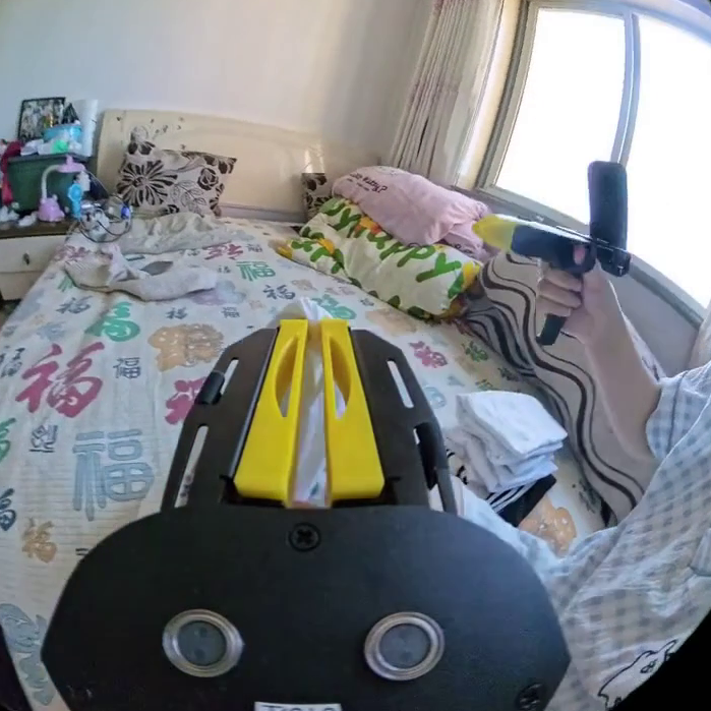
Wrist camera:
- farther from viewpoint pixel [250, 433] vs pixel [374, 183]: pixel [374, 183]
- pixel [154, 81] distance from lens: 36 inches
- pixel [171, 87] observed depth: 40 inches
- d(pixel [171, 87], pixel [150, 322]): 68 inches
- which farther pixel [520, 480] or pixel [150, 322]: pixel [150, 322]
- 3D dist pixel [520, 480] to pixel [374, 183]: 60 inches
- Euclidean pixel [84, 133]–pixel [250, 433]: 85 inches
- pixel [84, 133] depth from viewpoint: 32 inches
